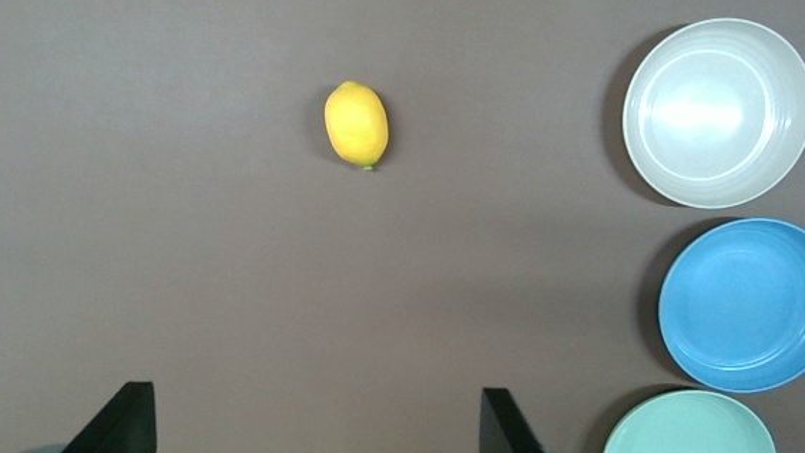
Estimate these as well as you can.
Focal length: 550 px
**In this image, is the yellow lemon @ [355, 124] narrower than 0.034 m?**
nope

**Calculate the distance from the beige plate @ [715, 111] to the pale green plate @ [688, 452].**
about 0.394 m

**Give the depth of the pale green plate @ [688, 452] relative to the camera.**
about 0.642 m

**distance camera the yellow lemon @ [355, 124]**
about 0.546 m

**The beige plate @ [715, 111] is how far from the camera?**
about 0.588 m

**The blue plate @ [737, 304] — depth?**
about 0.617 m

